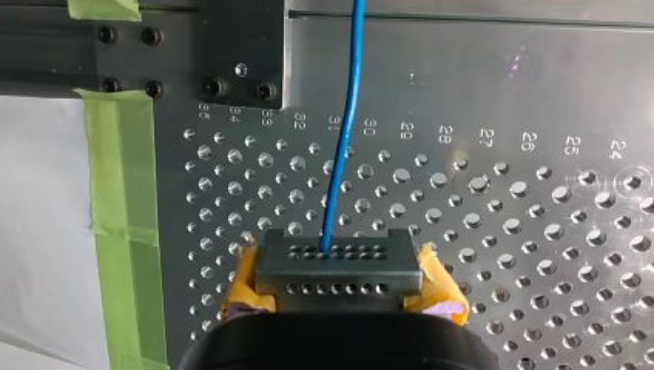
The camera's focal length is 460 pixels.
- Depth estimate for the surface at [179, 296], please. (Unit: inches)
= 12.5
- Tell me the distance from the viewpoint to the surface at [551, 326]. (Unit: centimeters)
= 25.4
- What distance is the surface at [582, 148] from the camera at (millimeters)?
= 226
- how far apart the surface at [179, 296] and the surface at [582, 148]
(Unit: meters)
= 0.259
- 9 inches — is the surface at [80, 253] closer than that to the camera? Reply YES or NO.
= NO.
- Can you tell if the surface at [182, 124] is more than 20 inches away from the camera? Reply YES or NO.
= NO.
